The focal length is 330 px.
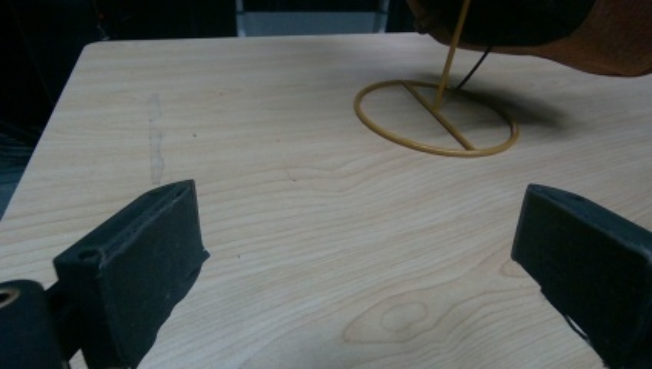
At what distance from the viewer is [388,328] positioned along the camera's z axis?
157 millimetres

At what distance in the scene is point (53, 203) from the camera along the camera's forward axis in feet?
0.676

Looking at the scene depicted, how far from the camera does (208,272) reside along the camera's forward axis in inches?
6.90

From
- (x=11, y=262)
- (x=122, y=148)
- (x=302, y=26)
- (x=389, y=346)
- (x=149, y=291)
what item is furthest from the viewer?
(x=302, y=26)

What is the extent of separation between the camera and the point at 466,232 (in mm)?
210

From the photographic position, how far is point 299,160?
0.262 m

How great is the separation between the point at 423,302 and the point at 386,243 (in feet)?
0.134

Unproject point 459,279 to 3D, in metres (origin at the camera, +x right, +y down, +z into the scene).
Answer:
(0.073, 0.052, 0.182)

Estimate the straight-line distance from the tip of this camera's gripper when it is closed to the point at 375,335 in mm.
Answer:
76

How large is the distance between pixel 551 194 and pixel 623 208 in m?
0.226

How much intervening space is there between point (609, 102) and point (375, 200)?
38.0cm

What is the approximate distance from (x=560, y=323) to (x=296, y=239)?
0.143 meters

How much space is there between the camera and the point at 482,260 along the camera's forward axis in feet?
0.635

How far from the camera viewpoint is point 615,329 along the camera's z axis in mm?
64

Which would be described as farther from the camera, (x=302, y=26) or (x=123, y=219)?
(x=302, y=26)

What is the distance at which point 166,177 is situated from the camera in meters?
0.235

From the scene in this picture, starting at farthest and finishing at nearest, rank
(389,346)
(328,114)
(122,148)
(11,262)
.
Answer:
(328,114), (122,148), (11,262), (389,346)

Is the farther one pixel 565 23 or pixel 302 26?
pixel 302 26

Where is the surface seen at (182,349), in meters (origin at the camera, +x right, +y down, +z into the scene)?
(-0.062, 0.072, 0.144)

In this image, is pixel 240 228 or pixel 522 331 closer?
pixel 522 331

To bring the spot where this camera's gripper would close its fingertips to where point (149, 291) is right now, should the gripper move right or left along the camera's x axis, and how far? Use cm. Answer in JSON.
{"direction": "left", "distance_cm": 4.6}

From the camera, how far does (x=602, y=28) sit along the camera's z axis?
10.17 inches

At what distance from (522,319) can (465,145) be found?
16.7cm

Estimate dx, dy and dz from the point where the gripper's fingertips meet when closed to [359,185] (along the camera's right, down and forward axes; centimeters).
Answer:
(1.4, -0.7, 12.9)

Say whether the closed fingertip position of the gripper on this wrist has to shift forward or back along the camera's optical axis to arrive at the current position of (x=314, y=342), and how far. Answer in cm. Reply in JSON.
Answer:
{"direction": "forward", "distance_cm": 3.7}

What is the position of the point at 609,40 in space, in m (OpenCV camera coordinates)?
(0.224, -0.114, 0.262)

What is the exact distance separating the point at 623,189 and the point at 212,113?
0.351 m
